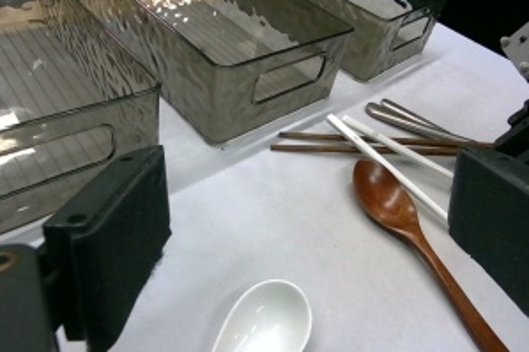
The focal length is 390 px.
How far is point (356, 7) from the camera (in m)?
0.39
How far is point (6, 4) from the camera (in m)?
0.38
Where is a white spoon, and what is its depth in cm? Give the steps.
Location: (268, 317)
Edges: (227, 315), (312, 315)
Size in pixels = 312 - 227 = 85 px
True size ≈ 4.5 cm
Distance = focal length × true size / size in pixels = 390 × 4.5 / 85 = 20.6 cm
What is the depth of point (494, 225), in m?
0.08
